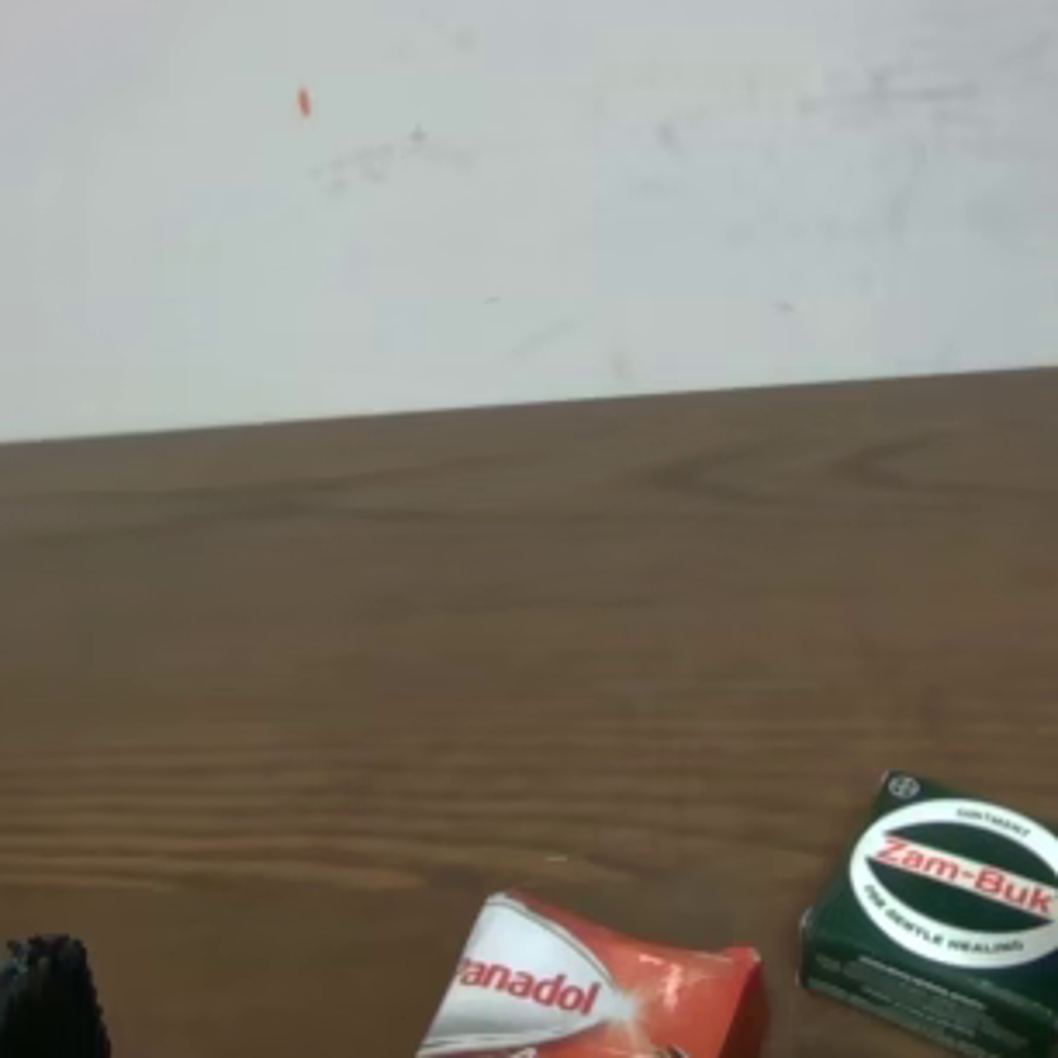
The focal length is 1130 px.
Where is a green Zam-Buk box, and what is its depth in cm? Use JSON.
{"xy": [952, 921], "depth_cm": 26.8}
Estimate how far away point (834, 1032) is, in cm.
27.4
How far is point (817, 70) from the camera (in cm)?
53.0
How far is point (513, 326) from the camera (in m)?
0.613
